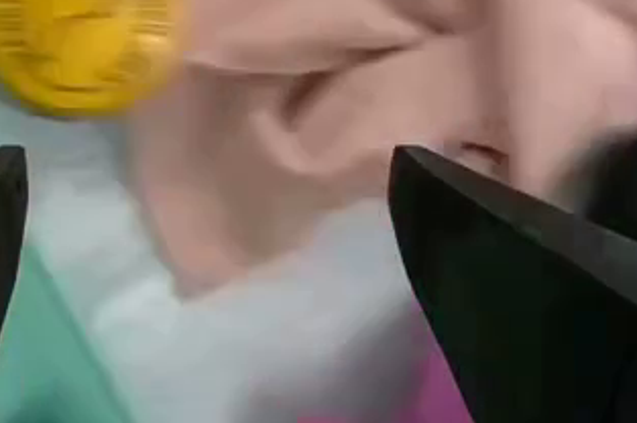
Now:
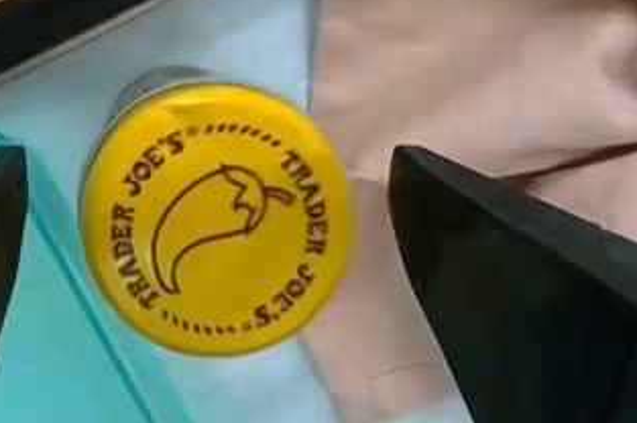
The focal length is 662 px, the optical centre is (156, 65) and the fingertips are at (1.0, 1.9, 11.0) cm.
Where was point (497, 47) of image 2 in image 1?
out of view
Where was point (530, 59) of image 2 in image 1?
out of view
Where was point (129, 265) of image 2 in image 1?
[9, 39]
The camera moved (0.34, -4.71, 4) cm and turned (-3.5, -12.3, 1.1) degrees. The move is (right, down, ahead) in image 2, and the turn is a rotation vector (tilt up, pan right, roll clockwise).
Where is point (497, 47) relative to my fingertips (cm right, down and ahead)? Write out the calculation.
In image 1: out of view, so can't triangulate
Estimated depth: about 20.3 cm
Right of the camera: about 10.6 cm
Down from the camera: about -0.5 cm
From the fingertips = (right, down, depth) - fingertips = (10.6, -0.5, 20.3) - (1.0, 1.9, 11.0) = (9.6, -2.4, 9.3) cm
Between the fingers? no
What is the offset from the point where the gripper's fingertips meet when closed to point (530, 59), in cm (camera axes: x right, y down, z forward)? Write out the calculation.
In image 1: out of view, so can't triangulate
Estimated depth: about 19.6 cm
Right of the camera = (x - centre x) * depth / focal length = (530 - 156) * 19.6 / 662 = 11.1 cm
Down from the camera = (y - centre y) * depth / focal length = (59 - 65) * 19.6 / 662 = -0.2 cm
From the fingertips = (right, down, depth) - fingertips = (11.1, -0.2, 19.6) - (1.0, 1.9, 11.0) = (10.1, -2.1, 8.6) cm
Between the fingers? no
